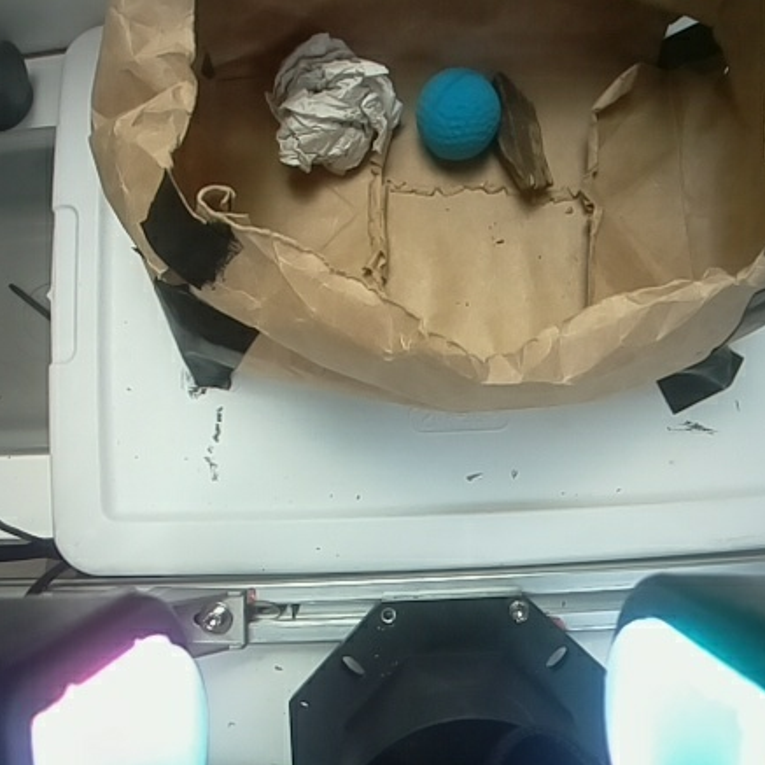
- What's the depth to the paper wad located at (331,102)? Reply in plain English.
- From the viewpoint of this photo, the paper wad located at (331,102) is 25.8 cm away.
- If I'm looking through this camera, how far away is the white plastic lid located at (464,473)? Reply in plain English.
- Seen from the camera, the white plastic lid located at (464,473) lies at a depth of 28.9 cm.
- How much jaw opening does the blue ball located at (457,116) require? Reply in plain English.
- The span of the blue ball located at (457,116) from edge to edge is 4.0 cm.
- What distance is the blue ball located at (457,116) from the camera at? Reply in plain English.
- The z-distance from the camera to the blue ball located at (457,116) is 26.3 cm.
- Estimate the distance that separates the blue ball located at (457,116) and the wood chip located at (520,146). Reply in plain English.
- The direct distance between the blue ball located at (457,116) and the wood chip located at (520,146) works out to 3.7 cm.
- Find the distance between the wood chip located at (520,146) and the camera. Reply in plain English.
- Seen from the camera, the wood chip located at (520,146) lies at a depth of 27.9 cm.
